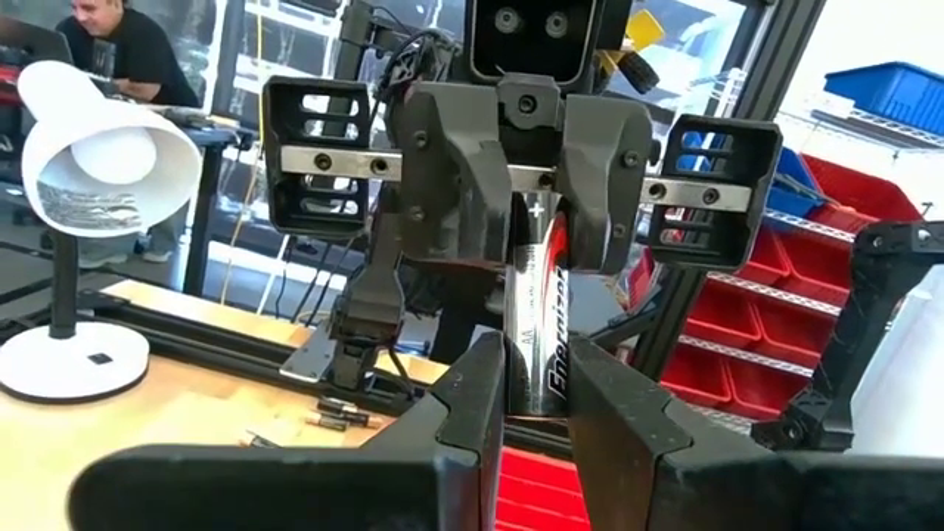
To get the red tray at (x=693, y=376) out of the picture by the shortest sideways route, do I slide it right or left? Answer in JSON.
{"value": "right"}
If the camera turned away from the red tray at (x=693, y=376) by mistake, from which edge of the view would the red tray at (x=693, y=376) leave, right or left? Answer in JSON.
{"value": "right"}
